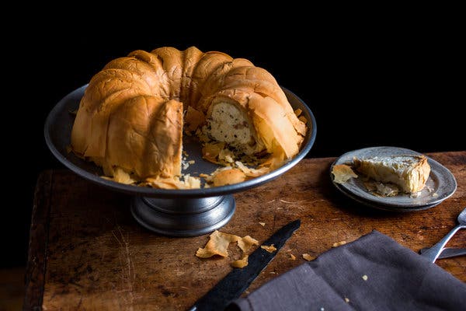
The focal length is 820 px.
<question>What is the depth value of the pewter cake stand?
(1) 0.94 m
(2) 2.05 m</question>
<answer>1</answer>
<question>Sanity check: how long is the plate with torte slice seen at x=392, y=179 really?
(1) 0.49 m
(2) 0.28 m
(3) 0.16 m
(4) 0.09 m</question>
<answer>3</answer>
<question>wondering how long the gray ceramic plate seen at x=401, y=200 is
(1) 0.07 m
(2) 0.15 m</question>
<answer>2</answer>
